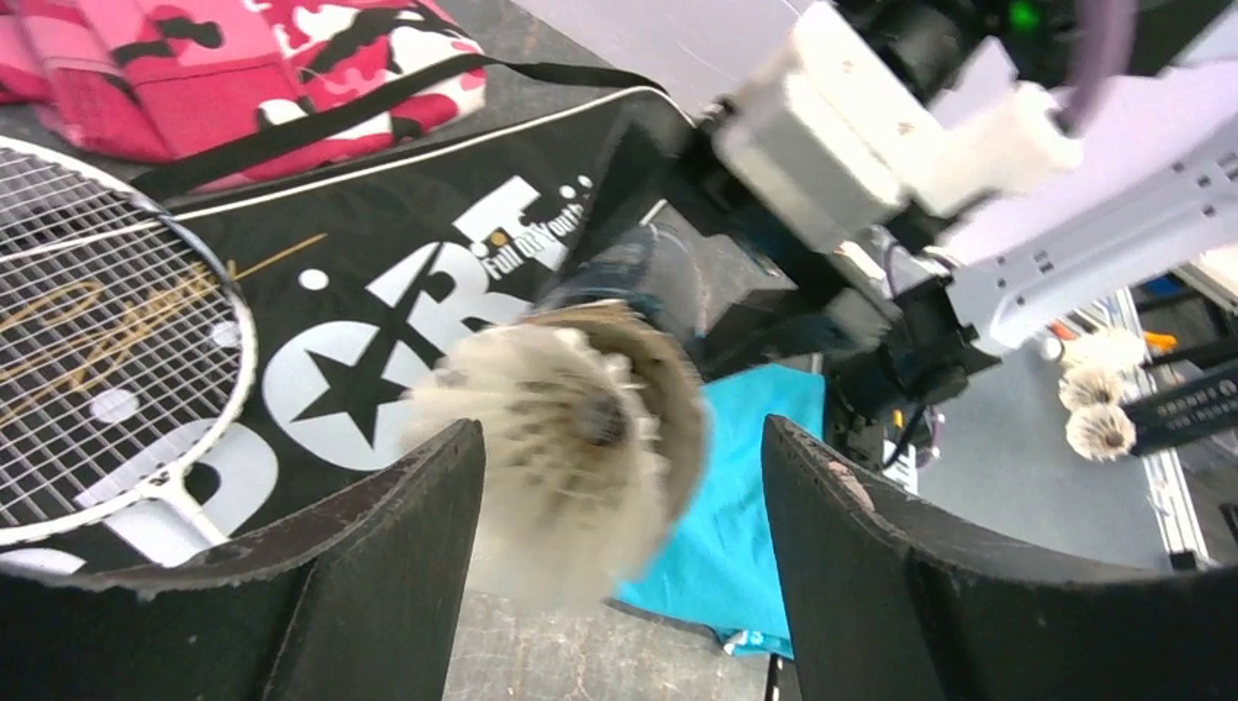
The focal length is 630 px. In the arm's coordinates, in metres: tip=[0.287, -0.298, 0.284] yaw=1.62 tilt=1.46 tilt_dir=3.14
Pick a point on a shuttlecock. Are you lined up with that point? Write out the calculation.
Shuttlecock: at (564, 438)
Going straight down, the gripper lands at: (576, 479)
Gap right in the image ≈ -0.005 m
Gap up in the image ≈ 0.010 m
Image right, in the arm's axes = (cos(yaw), sin(yaw)) = (cos(1.62), sin(1.62)) = (-0.049, 0.999)
Image up, in the arm's axes = (-sin(yaw), cos(yaw)) = (-0.999, -0.049)
Move = gap right · image right + gap up · image up = -0.005 · (-0.049, 0.999) + 0.010 · (-0.999, -0.049) = (-0.010, -0.005) m
Target = tip + move = (0.287, -0.298) + (-0.010, -0.005) = (0.277, -0.303) m
Length of the move = √((-0.010)² + (-0.005)²) = 0.011 m
Lined up (within 0.02 m)? 0.011 < 0.02, so yes
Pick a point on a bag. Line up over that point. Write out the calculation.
Bag: at (394, 292)
Going straight down, the gripper lands at: (576, 479)
Gap right in the image ≈ -0.065 m
Gap up in the image ≈ 0.203 m
Image right, in the arm's axes = (cos(yaw), sin(yaw)) = (cos(1.62), sin(1.62)) = (-0.049, 0.999)
Image up, in the arm's axes = (-sin(yaw), cos(yaw)) = (-0.999, -0.049)
Move = gap right · image right + gap up · image up = -0.065 · (-0.049, 0.999) + 0.203 · (-0.999, -0.049) = (-0.200, -0.075) m
Target = tip + move = (0.287, -0.298) + (-0.200, -0.075) = (0.087, -0.373) m
Length of the move = √((-0.200)² + (-0.075)²) = 0.214 m
Lined up to begin with (within 0.02 m)? 0.214 ≥ 0.02, so no
